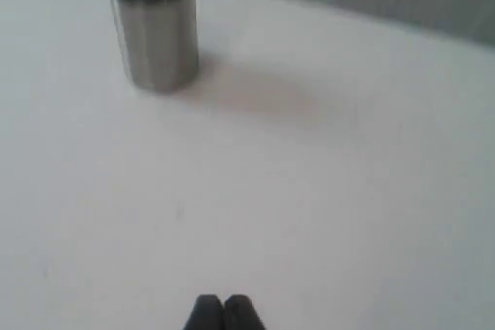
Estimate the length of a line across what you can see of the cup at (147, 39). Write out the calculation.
Real span ≈ 6.8 cm
Endpoints: (119, 41), (198, 38)
Span in the image = √((198 − 119)² + (41 − 38)²) = 79 px
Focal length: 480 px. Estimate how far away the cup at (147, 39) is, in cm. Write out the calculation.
Depth = focal length × real span / span in the image = 480 × 6.8 / 79 = 41.3 cm
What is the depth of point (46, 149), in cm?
40.4
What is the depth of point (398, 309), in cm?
31.3
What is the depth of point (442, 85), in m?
0.46
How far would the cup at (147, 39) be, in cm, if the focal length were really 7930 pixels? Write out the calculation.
Depth = focal length × real span / span in the image = 7930 × 6.8 / 79 = 682.6 cm
